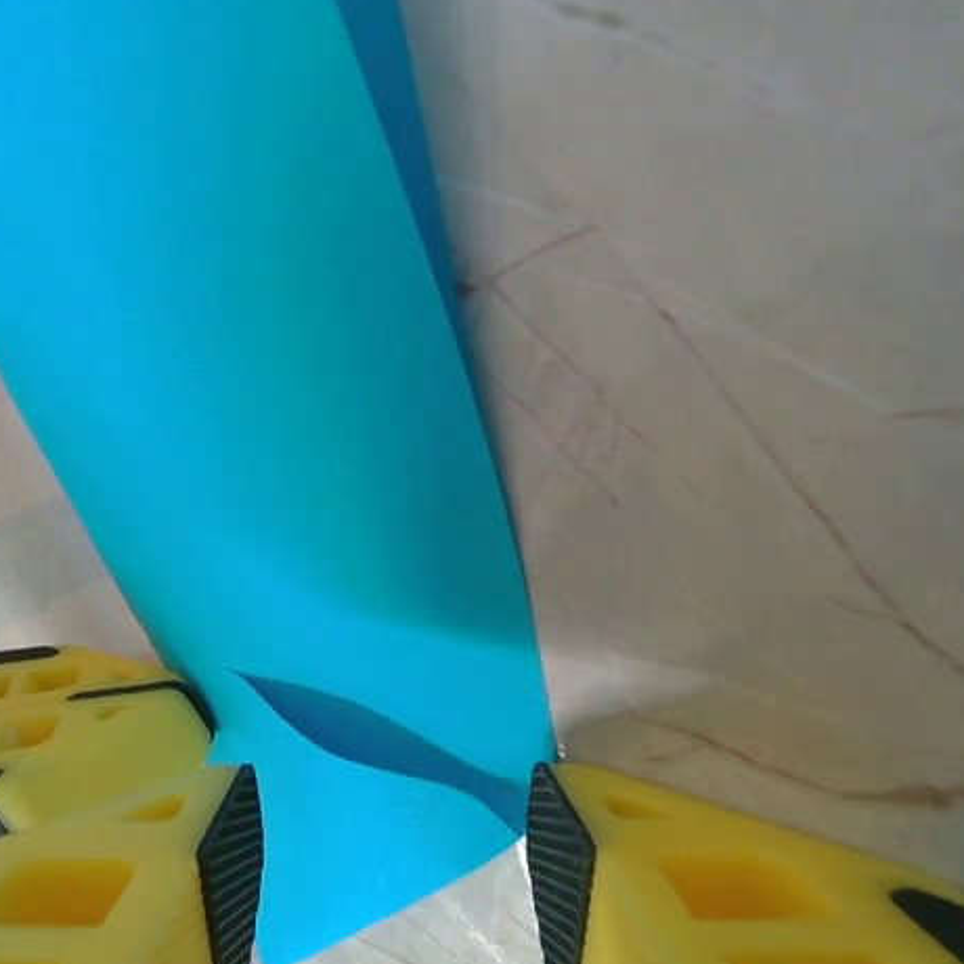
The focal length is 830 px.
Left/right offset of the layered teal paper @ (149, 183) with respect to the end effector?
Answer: left: 2.7 centimeters
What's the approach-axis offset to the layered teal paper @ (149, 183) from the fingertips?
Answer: approximately 2.7 centimeters
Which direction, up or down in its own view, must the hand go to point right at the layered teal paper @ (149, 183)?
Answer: up
